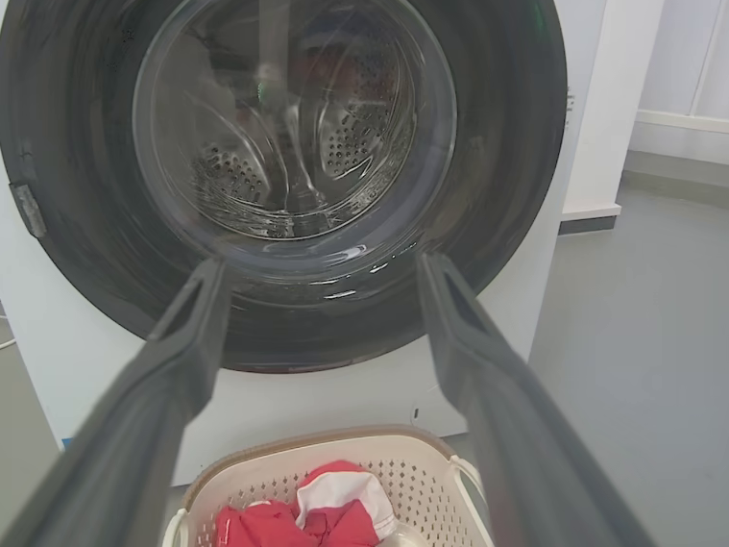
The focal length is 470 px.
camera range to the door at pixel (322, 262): 52.7 cm
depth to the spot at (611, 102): 119.3 cm
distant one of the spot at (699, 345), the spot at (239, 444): the spot at (699, 345)
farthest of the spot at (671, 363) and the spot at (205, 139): the spot at (671, 363)
